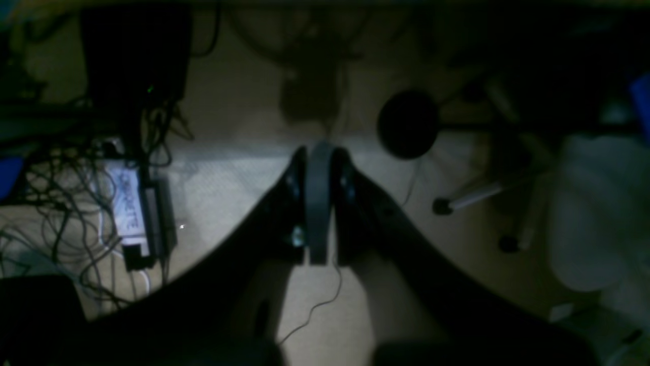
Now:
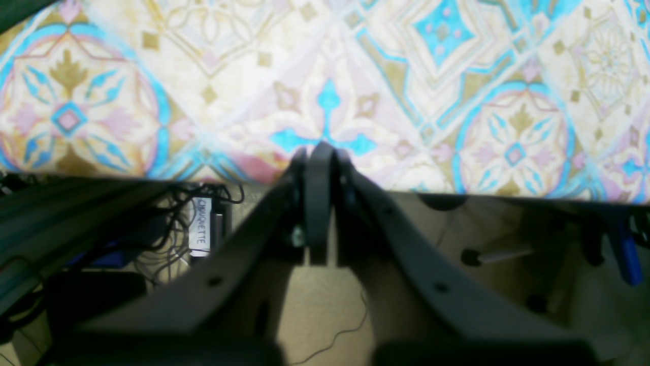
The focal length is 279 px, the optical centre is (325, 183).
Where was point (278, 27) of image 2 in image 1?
out of view
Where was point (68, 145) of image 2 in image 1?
out of view
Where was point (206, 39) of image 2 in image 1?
out of view
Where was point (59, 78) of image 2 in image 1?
out of view
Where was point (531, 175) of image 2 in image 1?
out of view
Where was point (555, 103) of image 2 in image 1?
out of view
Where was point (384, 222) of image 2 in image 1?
on the gripper
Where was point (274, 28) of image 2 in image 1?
out of view
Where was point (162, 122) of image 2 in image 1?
out of view
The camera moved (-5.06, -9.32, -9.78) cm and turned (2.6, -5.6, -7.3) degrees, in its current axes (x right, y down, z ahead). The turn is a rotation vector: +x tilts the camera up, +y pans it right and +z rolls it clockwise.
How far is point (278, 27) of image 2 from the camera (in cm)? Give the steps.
In image 1: out of view, so can't triangulate
Depth by eye ≈ 14.1 cm
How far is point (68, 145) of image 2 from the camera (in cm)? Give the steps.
In image 1: out of view, so can't triangulate
Depth by eye ≈ 13.3 cm
